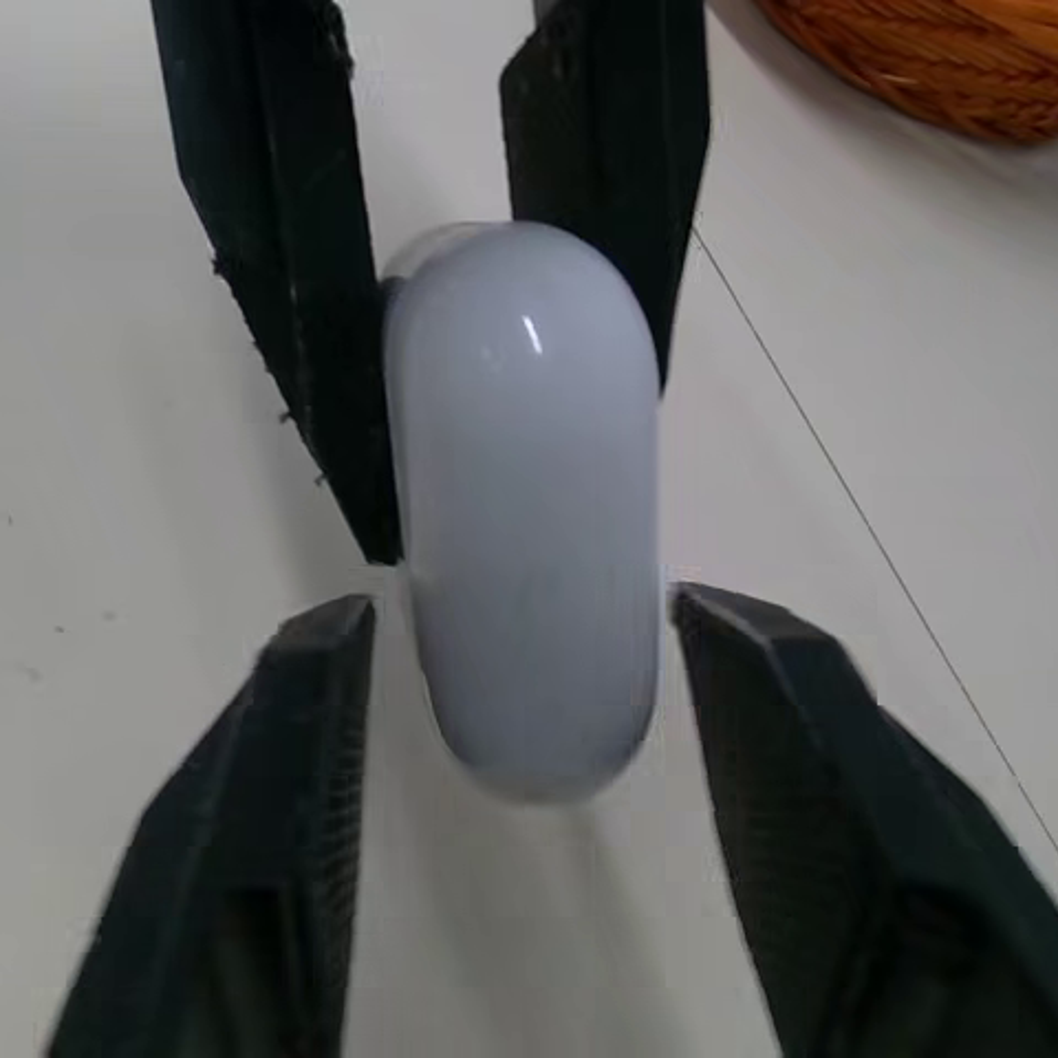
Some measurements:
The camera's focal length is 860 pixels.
For a two-finger grasp, how wide is the earbud at 521,351 in m? Tell me briefly. -> Approximately 0.024 m.
What's the end-to-end length of the earbud at 521,351 in m? Tell me briefly. -> 0.054 m, roughly.
Estimate the distance from the camera to the earbud at 521,351. Report lengths in m. Tell me briefly. -> 0.070 m from the camera.
